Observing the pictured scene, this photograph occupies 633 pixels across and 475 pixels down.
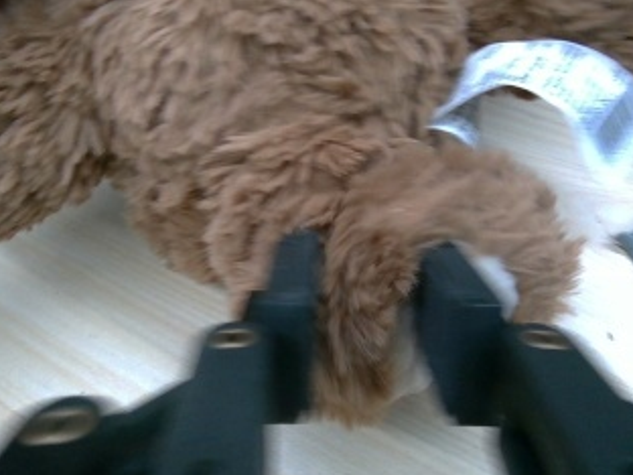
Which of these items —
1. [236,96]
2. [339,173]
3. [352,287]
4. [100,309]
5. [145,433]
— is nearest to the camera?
[145,433]

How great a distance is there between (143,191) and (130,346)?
0.196ft

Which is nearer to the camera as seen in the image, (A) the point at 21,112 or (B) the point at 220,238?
(B) the point at 220,238

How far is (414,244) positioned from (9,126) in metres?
0.14

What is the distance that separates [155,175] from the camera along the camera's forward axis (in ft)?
0.50

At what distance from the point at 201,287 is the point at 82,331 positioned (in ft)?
0.16

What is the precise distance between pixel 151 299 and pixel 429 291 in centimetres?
13.0

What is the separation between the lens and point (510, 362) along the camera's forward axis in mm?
68

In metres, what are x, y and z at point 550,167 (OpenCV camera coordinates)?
(0.106, -0.032, 0.197)

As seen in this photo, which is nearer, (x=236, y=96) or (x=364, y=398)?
(x=364, y=398)

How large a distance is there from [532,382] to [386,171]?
6.6 cm

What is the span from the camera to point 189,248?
0.16 meters

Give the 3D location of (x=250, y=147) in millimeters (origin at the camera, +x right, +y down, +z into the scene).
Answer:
(-19, -26, 126)

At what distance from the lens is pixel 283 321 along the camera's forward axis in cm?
7.7

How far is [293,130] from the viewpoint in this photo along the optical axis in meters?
0.13

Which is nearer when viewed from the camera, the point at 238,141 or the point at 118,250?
the point at 238,141

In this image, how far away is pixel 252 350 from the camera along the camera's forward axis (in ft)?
0.22

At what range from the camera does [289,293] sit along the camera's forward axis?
7.8cm

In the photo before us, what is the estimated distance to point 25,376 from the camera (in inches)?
6.63

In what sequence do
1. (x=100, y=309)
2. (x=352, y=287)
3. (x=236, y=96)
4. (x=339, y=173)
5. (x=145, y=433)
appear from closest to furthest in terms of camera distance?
(x=145, y=433), (x=352, y=287), (x=339, y=173), (x=236, y=96), (x=100, y=309)

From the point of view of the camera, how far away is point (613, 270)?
0.563ft

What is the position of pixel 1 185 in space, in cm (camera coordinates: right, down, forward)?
(-10.6, -1.7, 15.0)
